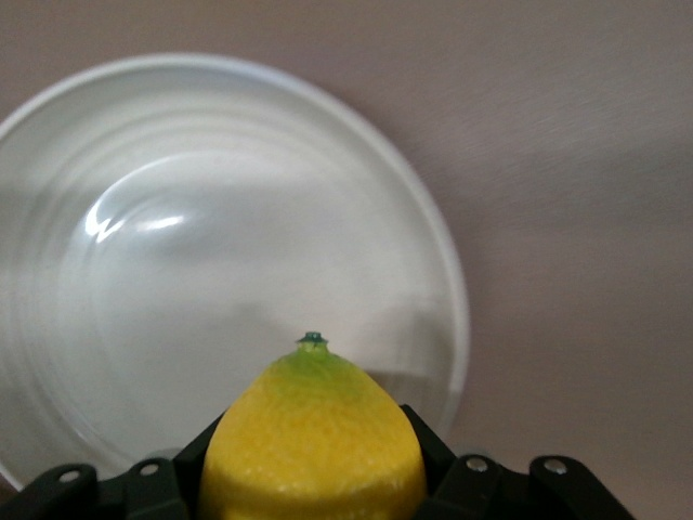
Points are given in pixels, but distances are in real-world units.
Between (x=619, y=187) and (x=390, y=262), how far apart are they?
0.09m

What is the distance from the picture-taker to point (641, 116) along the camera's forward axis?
6.05 inches

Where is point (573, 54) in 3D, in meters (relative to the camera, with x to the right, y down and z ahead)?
(0.081, -0.075, 0.151)

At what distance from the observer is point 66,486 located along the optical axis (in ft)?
0.33

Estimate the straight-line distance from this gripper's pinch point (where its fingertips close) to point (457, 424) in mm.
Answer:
59

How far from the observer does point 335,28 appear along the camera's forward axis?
0.497 ft

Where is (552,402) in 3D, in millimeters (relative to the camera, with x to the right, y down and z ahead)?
(85, 59, 174)

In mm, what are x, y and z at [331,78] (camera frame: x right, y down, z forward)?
(-6, -68, 154)

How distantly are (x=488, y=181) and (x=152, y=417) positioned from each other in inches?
6.59

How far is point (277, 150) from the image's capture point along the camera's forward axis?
15.1cm

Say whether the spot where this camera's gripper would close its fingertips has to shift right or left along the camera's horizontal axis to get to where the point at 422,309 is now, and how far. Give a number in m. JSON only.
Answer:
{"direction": "right", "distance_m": 0.039}

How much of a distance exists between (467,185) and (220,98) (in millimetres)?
95

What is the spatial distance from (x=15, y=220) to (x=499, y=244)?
182mm

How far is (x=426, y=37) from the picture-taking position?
0.496 ft

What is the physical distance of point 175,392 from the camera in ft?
0.57

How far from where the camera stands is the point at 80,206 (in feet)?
0.52

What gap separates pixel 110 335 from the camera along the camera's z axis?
0.17 metres

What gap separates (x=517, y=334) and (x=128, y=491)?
0.14m

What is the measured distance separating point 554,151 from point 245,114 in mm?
115

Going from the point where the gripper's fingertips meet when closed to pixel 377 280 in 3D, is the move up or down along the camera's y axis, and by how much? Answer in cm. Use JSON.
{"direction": "up", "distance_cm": 5.3}

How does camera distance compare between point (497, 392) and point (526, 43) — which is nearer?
point (526, 43)

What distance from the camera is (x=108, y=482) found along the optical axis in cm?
10.3

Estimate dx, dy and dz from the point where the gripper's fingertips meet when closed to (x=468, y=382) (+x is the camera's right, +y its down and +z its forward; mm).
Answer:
(60, -9, 10)

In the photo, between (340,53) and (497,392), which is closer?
(340,53)
